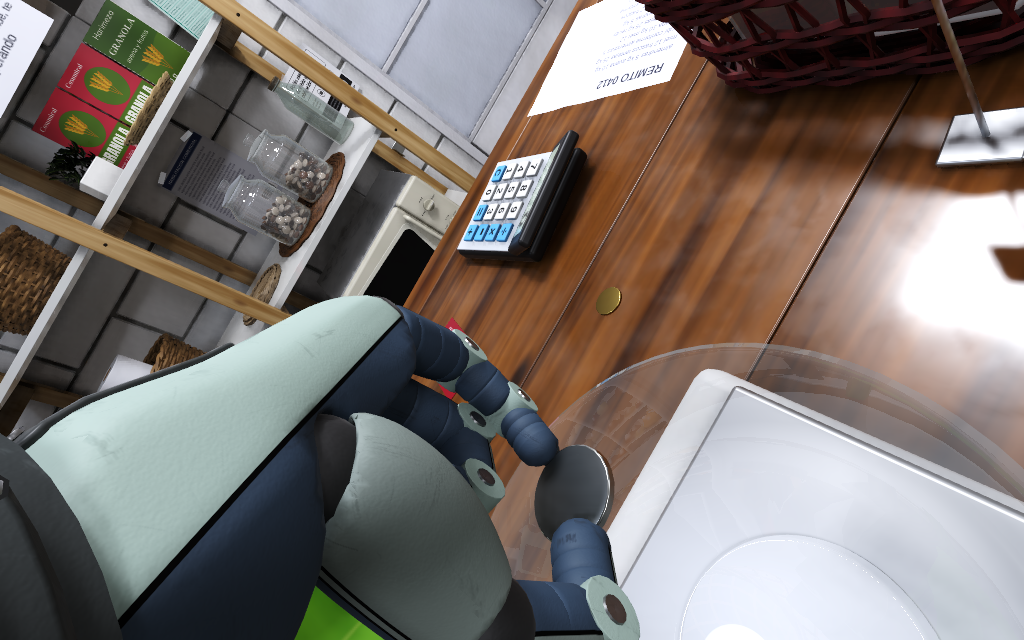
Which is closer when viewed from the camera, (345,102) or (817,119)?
(817,119)

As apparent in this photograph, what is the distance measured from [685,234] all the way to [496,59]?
190.2 cm

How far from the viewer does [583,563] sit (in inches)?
4.54

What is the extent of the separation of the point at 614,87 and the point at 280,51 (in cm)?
108.2

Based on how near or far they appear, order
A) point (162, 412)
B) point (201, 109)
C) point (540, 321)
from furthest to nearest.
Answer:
point (201, 109), point (540, 321), point (162, 412)

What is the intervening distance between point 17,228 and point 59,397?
59.8cm

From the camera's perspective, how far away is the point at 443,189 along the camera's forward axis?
6.709 feet

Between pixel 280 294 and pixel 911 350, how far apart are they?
1.47 m

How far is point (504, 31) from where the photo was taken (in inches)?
79.87

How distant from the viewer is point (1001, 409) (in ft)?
0.72

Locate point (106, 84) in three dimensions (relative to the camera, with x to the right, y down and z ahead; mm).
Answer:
(-996, -578, 1348)

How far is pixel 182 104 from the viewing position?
1.61 m

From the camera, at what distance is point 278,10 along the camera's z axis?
166.1 centimetres

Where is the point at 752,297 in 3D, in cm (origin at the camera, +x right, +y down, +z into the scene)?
(14.2, -1.3, 32.3)

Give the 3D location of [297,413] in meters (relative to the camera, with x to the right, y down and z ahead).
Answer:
(-0.029, 0.013, 0.075)

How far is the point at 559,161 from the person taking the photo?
476 millimetres

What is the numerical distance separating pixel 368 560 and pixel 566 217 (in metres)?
0.45

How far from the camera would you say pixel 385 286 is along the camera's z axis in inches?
64.71

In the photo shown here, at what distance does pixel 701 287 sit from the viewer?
35.4 cm

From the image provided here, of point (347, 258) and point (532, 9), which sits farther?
point (532, 9)

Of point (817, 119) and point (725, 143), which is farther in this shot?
point (725, 143)

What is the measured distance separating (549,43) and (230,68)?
1.15 meters

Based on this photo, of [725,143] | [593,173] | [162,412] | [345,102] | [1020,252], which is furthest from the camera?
[345,102]
